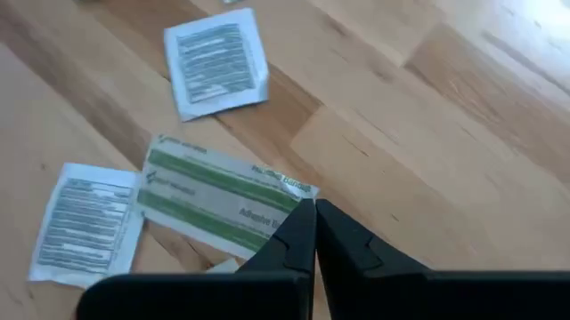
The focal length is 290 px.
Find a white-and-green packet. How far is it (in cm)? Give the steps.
Pixel: (215, 196)
Edges: (207, 243), (236, 160)
Apparent size = sqrt((236 - 207)**2 + (243 - 160)**2) = 88 px
True size ~ 4.2 cm
Depth = focal length * true size / apparent size = 290 * 4.2 / 88 = 13.8 cm
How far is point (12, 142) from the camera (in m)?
0.149
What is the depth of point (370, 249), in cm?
6.7
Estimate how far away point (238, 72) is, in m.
0.154
